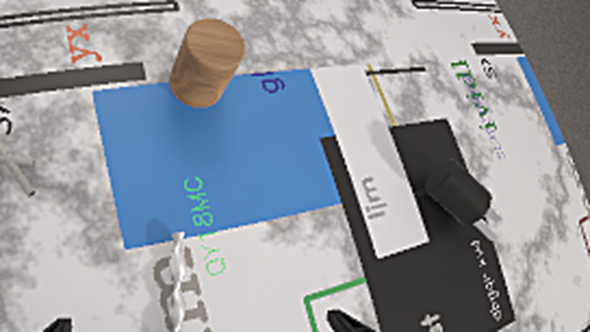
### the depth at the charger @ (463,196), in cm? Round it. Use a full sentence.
The estimated depth of the charger @ (463,196) from the camera is 26 cm.

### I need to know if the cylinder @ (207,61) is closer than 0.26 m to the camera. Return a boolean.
True

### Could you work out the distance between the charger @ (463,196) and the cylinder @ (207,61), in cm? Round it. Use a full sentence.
The segment joining the charger @ (463,196) and the cylinder @ (207,61) has a length of 15 cm.

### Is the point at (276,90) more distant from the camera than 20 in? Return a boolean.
False

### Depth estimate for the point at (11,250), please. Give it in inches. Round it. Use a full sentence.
In camera coordinates, the point at (11,250) has a depth of 7 in.

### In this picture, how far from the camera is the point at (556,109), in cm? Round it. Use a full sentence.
The point at (556,109) appears at a camera distance of 150 cm.

